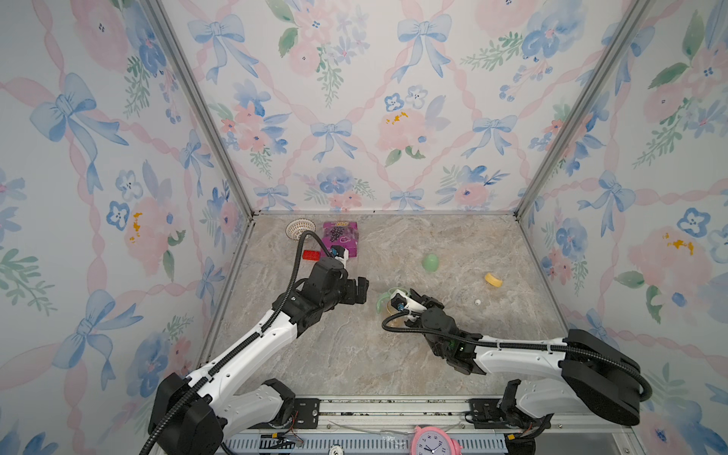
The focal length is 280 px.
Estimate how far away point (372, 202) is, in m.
1.24
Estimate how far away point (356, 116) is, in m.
0.95
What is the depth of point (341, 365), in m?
0.84
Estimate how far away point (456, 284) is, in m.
1.02
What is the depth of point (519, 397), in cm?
63.6
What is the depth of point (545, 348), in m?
0.50
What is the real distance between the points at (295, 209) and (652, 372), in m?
1.26
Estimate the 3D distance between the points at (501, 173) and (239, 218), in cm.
109.5
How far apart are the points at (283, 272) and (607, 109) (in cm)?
115.0
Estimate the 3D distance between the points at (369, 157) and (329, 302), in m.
0.64
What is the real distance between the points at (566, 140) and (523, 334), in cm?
67.1
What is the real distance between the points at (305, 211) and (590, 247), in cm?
106.2
